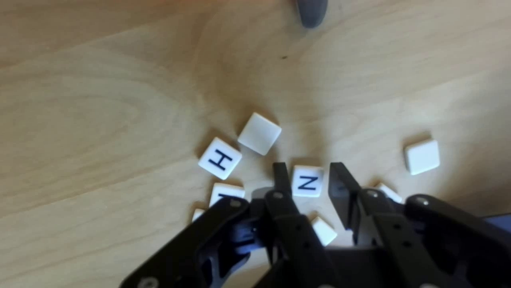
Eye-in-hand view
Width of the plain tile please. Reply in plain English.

Best guess: 0.7 in.

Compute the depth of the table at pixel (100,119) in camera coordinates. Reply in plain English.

Estimated at 6.1 in.

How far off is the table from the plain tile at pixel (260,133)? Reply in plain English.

The distance is about 3.3 in.

